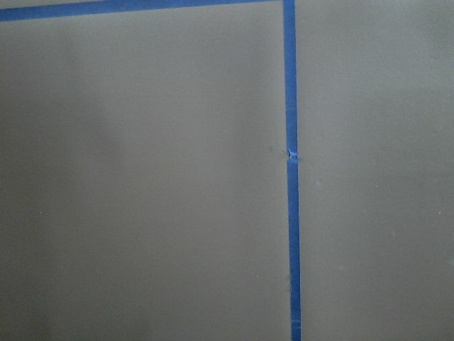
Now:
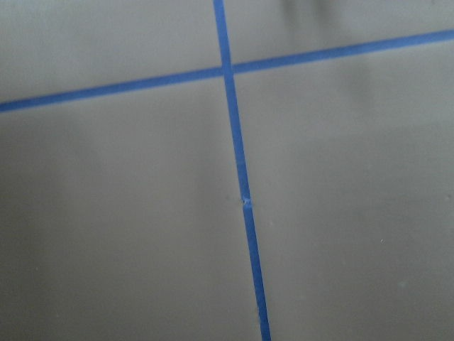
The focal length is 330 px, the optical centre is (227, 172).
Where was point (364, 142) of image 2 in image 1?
[438, 97]
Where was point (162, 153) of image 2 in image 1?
[199, 89]
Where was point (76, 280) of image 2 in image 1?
[86, 229]
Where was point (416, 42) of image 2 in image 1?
out of view
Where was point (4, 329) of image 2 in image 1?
[1, 279]
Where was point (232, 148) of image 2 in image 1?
[283, 91]
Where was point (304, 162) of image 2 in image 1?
[365, 114]
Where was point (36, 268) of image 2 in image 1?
[40, 212]
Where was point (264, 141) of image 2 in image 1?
[322, 85]
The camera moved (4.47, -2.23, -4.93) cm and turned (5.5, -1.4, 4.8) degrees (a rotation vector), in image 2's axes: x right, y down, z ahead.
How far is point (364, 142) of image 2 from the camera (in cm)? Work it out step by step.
In image 1: (438, 97)
Lens distortion: small
Without the rotation = (438, 97) rotated by (-5.5, 1.4, -4.8) degrees = (440, 111)
Parallax in x = 440 − 364 = 76 px
Pixels from centre = 440 − 227 = 213 px
Depth = (focal length × move right − pixels from centre × move ahead) / parallax = (330 × 4.47 − 213 × (-4.93)) / 76 = (1475.1 − (-1050.09)) / 76 = 2525.19 / 76 = 33.2 cm
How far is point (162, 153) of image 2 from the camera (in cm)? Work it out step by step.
In image 1: (199, 89)
Lens distortion: small
Without the rotation = (199, 89) rotated by (-5.5, 1.4, -4.8) degrees = (202, 124)
Parallax in x = 202 − 162 = 40 px
Pixels from centre = 202 − 227 = -25 px
Depth = (focal length × move right − pixels from centre × move ahead) / parallax = (330 × 4.47 − (-25) × (-4.93)) / 40 = (1475.1 − 123.25) / 40 = 1351.85 / 40 = 33.8 cm
